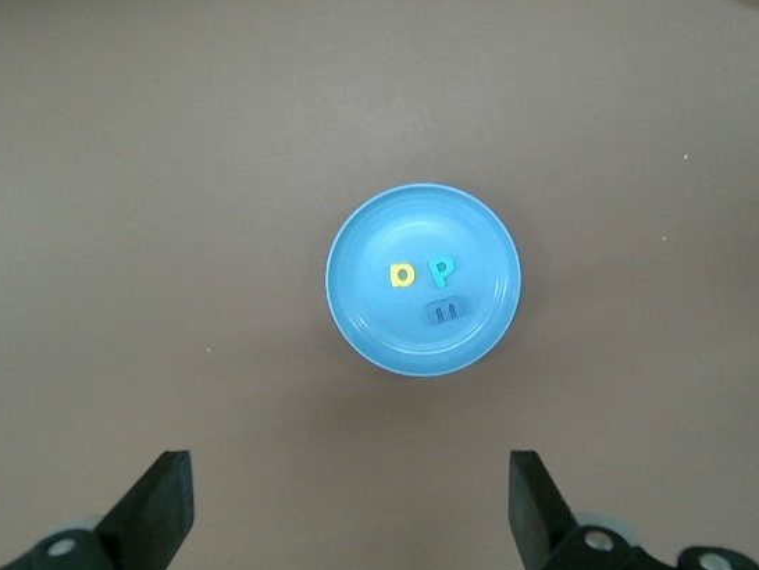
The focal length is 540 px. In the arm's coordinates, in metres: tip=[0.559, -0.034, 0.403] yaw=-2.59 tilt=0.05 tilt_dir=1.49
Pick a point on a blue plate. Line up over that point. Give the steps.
Blue plate: at (424, 267)
Going straight down, the gripper lands at: (389, 269)
Error right in the picture ≈ 0.037 m
Error up in the picture ≈ 0.001 m
Picture right, in the arm's axes = (cos(yaw), sin(yaw)) = (cos(-2.59), sin(-2.59)) = (-0.852, -0.524)
Picture up, in the arm's axes = (-sin(yaw), cos(yaw)) = (0.524, -0.852)
Move = error right * picture right + error up * picture up = 0.037 * (-0.852, -0.524) + 0.001 * (0.524, -0.852) = (-0.031, -0.020) m
Target = tip + move = (0.559, -0.034) + (-0.031, -0.020) = (0.528, -0.054) m
Distance to move = sqrt((-0.031)^2 + (-0.020)^2) = 0.037 m
Already lined up (within 0.02 m)? 0.037 >= 0.02, so no
